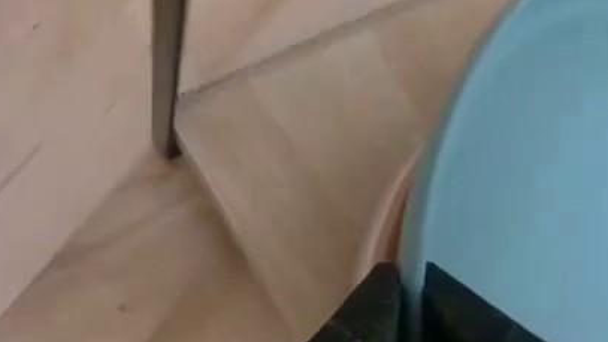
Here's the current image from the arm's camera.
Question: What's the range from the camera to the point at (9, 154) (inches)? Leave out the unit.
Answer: 7.5

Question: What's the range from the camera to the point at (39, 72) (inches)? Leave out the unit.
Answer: 7.8

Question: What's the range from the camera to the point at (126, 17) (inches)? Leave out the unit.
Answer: 8.4

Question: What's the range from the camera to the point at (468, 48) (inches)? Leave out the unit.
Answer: 8.2

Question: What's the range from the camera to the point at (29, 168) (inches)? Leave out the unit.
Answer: 7.5

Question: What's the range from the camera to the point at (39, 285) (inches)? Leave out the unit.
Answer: 7.2

